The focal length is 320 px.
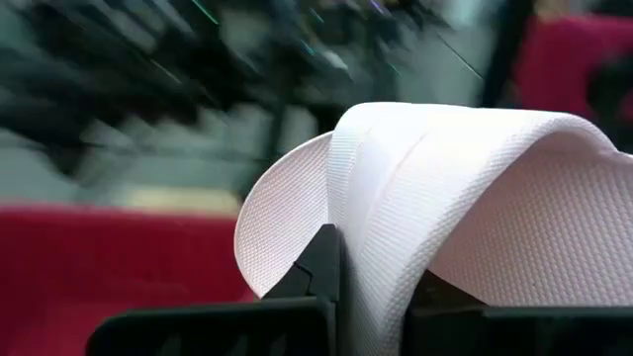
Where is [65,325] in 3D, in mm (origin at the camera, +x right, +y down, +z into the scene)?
(-422, 241, 528)

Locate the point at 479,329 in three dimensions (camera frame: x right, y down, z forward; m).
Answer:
(0.019, 0.018, 0.038)

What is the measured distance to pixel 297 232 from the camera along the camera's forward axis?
5.63 inches

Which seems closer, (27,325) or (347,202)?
(347,202)

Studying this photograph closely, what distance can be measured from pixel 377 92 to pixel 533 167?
1.255m

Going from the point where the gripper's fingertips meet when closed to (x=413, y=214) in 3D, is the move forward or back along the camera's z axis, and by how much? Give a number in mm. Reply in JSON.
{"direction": "back", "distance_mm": 40}

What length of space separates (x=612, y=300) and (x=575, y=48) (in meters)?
2.079

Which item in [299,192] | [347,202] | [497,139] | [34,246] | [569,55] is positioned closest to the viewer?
[497,139]

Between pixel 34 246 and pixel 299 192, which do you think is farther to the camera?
pixel 34 246

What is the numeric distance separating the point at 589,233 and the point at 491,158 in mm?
70

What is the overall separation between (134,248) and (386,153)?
0.510 m

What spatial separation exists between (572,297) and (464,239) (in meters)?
0.038

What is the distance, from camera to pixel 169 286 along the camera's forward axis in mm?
530

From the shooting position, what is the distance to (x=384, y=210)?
0.261 feet

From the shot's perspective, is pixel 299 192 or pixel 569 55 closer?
pixel 299 192

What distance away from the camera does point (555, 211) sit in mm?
108

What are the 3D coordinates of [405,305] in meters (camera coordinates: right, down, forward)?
(0.016, 0.024, 0.061)

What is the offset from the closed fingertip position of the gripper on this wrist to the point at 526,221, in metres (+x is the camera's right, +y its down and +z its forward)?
(0.064, -0.005, 0.004)

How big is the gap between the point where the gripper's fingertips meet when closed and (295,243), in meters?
0.038

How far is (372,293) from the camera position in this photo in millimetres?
71

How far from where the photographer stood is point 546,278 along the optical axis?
0.368ft

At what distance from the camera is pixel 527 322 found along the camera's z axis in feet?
0.116

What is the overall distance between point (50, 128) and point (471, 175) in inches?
11.29

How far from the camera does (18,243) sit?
19.03 inches

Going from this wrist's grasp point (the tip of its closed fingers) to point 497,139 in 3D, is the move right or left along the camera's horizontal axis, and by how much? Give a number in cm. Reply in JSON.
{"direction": "right", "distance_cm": 2.8}

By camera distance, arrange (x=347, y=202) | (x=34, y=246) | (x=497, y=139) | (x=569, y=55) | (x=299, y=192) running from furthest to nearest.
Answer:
(x=569, y=55) → (x=34, y=246) → (x=299, y=192) → (x=347, y=202) → (x=497, y=139)

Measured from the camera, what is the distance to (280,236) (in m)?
0.144
